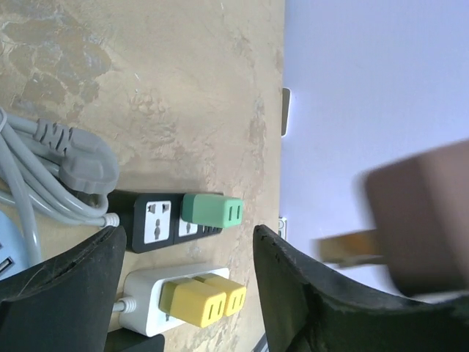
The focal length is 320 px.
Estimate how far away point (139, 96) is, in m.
0.285
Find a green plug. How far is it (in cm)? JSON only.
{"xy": [213, 210], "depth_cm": 27.7}
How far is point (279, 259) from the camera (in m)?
0.100
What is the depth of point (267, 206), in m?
0.621
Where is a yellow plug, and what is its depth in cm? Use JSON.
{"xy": [191, 302], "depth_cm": 26.0}
